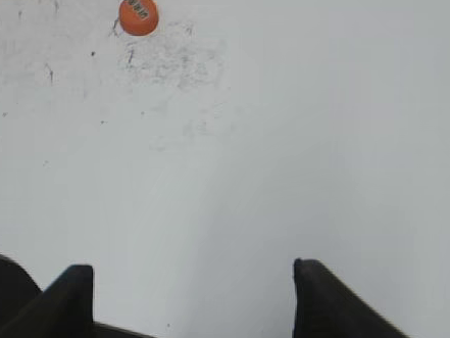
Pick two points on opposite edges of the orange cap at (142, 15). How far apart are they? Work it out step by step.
True size ≈ 2.8 cm
Opposite edges: (119, 15), (157, 15)
Apparent size = 157 − 119 = 38 px
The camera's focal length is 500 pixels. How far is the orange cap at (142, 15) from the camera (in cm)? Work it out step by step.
Distance = focal length × true size ÷ apparent size = 500 × 2.8 ÷ 38 = 36.8 cm
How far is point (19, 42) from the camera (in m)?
0.379
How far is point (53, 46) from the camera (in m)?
0.378
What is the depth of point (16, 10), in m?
0.390
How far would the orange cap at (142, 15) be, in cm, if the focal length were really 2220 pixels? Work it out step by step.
Distance = focal length × true size ÷ apparent size = 2220 × 2.8 ÷ 38 = 163.6 cm
